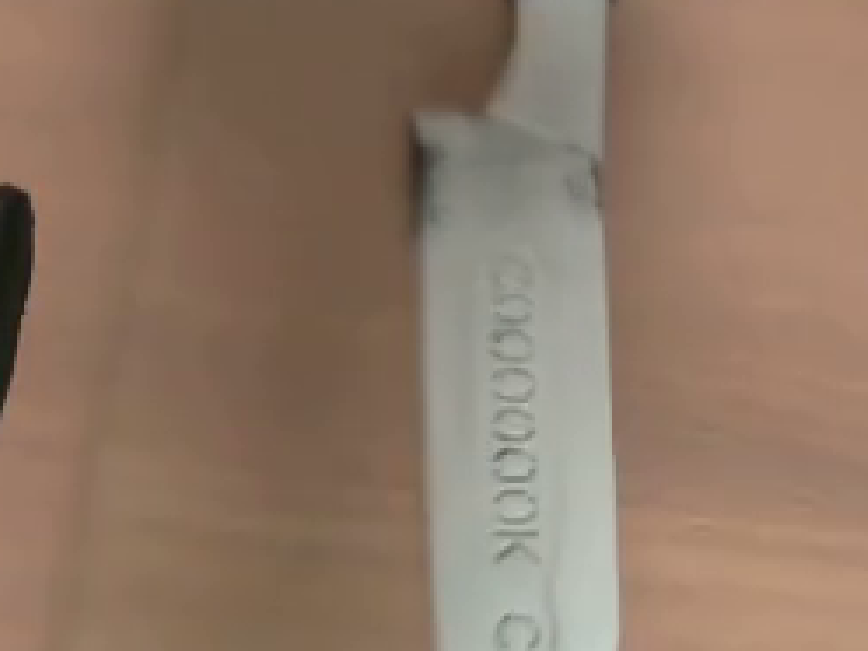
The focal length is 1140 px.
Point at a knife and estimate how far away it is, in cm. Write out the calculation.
Pixel: (523, 558)
Edges: (421, 269), (603, 269)
Apparent size = 603 − 421 = 182 px
Real size ≈ 4.5 cm
Depth = focal length × real size / apparent size = 1140 × 4.5 / 182 = 28.2 cm
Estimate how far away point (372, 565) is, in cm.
26.8
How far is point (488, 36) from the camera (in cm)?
31.4
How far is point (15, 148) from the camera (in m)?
0.30
